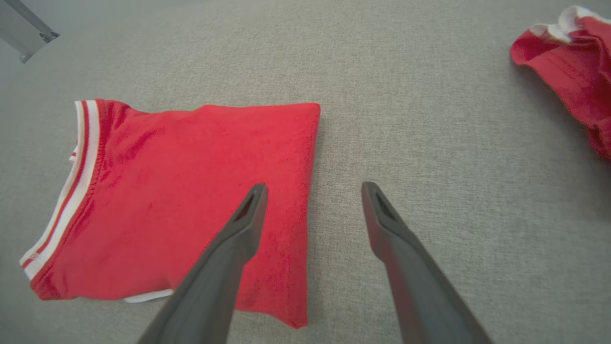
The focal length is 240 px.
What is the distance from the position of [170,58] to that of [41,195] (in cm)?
21.3

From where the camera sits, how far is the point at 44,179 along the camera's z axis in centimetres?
25.2

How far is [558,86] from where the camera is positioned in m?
0.151

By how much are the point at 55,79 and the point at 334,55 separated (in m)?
0.449

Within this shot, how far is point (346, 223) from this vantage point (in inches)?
6.48

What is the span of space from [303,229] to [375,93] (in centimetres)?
13.3

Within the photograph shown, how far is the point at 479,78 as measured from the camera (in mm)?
193

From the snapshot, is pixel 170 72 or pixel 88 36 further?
pixel 88 36

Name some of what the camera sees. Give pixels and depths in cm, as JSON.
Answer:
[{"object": "garment", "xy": [190, 190], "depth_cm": 17.5}]

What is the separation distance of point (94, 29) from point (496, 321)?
696mm

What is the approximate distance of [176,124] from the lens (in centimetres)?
20.1

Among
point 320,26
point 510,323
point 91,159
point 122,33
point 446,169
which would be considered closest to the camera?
point 510,323

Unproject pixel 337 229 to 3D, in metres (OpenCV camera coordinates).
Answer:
(0.022, 0.041, 0.164)

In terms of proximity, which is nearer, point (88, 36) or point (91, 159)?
point (91, 159)

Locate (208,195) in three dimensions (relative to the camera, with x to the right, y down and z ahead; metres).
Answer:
(-0.070, 0.018, 0.170)

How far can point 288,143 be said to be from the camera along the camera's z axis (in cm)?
17.0

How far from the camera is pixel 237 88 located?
0.239 metres

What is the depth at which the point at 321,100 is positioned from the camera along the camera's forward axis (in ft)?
0.693
